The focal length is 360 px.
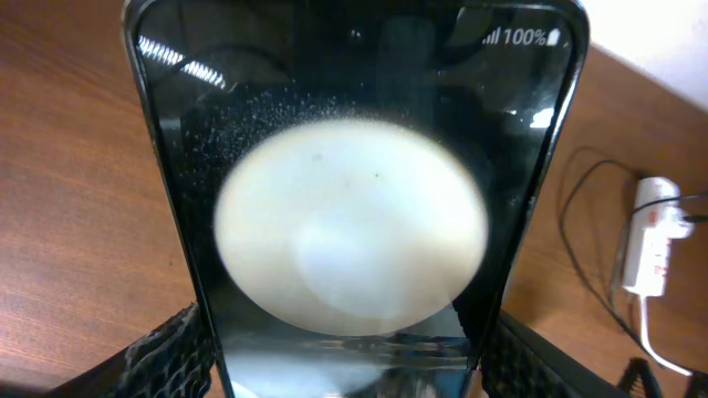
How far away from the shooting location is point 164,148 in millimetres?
68

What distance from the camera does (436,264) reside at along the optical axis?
0.264 ft

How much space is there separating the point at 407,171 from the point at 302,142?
0.021 metres

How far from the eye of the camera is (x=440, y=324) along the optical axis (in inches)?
3.53

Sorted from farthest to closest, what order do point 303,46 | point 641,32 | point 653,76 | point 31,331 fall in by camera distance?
point 653,76 → point 641,32 → point 31,331 → point 303,46

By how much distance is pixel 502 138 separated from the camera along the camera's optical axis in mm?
66

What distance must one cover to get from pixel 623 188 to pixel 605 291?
7.31 inches

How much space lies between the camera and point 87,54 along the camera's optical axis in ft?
1.356

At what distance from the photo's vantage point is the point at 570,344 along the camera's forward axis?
56.7cm

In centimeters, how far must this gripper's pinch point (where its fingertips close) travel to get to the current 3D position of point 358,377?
1.8

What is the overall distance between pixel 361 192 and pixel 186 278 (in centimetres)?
41.3

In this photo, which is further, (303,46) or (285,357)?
(285,357)

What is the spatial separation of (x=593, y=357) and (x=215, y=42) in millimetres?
720

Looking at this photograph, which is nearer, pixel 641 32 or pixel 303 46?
pixel 303 46

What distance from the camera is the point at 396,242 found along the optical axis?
3.06 inches

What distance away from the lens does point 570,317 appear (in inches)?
22.50

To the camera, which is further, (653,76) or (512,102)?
(653,76)

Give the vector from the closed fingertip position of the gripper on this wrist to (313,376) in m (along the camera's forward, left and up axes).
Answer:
(0.005, 0.011, -0.016)

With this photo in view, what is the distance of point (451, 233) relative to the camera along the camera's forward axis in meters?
0.077

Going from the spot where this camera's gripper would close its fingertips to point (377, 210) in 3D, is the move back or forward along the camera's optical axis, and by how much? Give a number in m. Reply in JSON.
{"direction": "back", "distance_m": 0.021}

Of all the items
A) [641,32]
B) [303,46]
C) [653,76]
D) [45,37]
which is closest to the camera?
[303,46]

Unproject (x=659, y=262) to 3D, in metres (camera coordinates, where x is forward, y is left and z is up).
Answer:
(0.602, -0.517, -0.107)

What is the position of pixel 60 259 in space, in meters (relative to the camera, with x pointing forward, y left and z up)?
(0.387, 0.320, -0.065)

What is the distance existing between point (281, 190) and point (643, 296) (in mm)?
753

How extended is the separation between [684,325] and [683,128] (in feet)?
1.216

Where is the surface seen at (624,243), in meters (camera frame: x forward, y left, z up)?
(0.620, -0.470, -0.077)

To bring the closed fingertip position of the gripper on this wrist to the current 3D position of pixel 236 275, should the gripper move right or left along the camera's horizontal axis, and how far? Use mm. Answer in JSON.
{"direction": "left", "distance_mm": 26}
